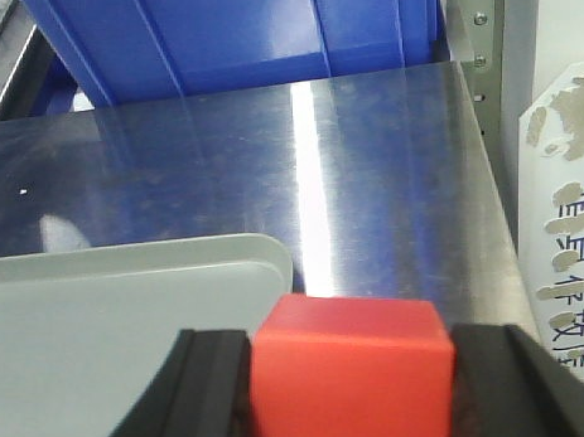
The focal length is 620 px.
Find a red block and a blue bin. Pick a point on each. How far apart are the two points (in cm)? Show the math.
Red block: pixel (352, 373), depth ≈ 10.1 cm
Blue bin: pixel (201, 6), depth ≈ 49.2 cm
Offset in the image plane ≈ 21.3 cm
Depth offset = 49.2 − 10.1 = 39.1 cm
Total distance = √(offset in the image plane² + depth offset²) = √(21.3² + 39.1²) = 44.5 cm
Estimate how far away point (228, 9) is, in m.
0.494
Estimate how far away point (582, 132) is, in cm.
83.3
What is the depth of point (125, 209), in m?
0.450
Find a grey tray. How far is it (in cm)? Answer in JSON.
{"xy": [58, 338], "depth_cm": 36.2}
